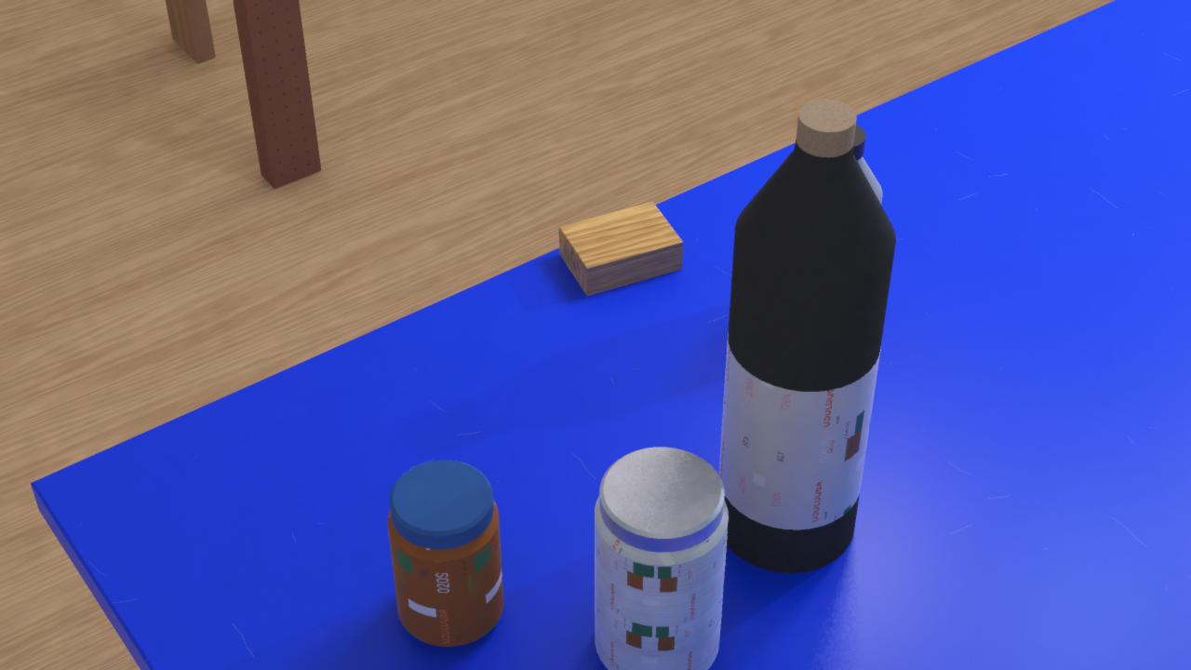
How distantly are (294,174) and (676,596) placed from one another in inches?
63.92

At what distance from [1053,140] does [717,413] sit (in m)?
0.428

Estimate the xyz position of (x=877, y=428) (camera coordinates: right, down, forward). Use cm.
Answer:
(19.0, 6.3, 117.4)

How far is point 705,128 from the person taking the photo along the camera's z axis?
256.9cm

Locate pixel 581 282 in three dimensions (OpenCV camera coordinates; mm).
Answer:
(-11, -38, 1280)

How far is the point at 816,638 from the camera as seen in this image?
1.042 metres

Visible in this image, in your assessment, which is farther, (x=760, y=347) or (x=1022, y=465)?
(x=1022, y=465)

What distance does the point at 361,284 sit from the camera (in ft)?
7.573

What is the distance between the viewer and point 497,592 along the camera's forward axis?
1029mm

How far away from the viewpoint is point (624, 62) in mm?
2700

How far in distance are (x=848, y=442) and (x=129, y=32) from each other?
203.7 cm

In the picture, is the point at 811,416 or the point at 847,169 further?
the point at 811,416

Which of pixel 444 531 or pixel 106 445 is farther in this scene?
pixel 106 445

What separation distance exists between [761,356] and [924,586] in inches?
8.07

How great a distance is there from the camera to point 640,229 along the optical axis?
1.291 metres

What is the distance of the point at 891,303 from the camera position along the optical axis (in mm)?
1269

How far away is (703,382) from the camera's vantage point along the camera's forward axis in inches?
47.53
